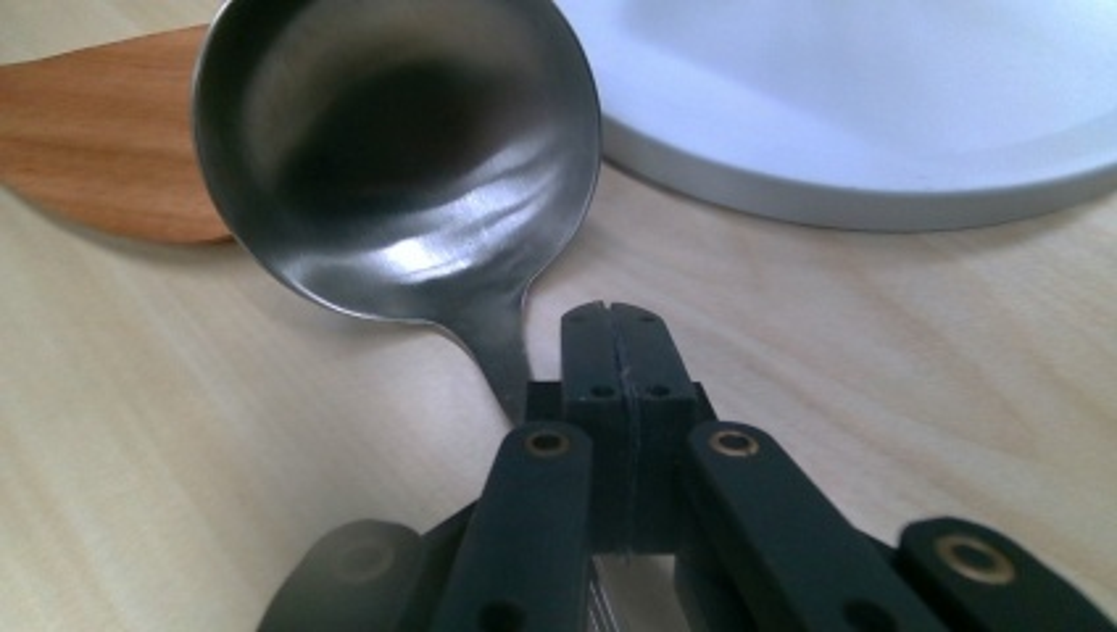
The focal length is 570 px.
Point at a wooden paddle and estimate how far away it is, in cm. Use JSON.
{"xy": [98, 164], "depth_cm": 14.1}
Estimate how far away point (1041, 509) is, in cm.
9.8
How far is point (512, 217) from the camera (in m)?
0.104
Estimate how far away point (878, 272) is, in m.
0.120
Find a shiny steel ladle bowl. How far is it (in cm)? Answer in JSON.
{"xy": [396, 114], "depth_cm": 10.0}
